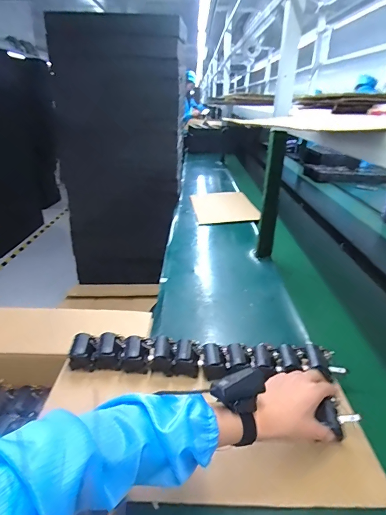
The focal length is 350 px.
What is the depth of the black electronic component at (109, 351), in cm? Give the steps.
Opposite edges: (109, 332), (109, 369)
True size ≈ 7.3 cm
Apparent size = 369 - 332 = 37 px
Distance from the camera = focal length * true size / apparent size = 350 * 7.3 / 37 = 69.1 cm
